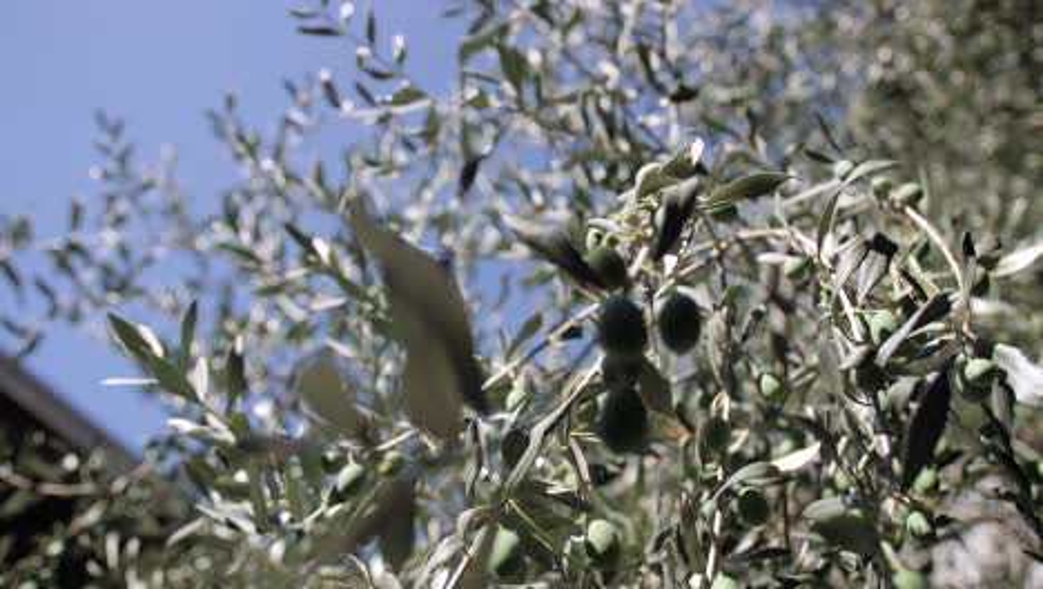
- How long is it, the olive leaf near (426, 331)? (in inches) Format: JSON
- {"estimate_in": 2.2}
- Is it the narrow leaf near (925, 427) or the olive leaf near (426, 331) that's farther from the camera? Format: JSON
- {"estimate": "narrow leaf"}
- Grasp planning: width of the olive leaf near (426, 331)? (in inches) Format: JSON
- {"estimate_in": 0.7}
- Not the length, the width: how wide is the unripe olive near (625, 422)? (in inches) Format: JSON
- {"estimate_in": 0.7}
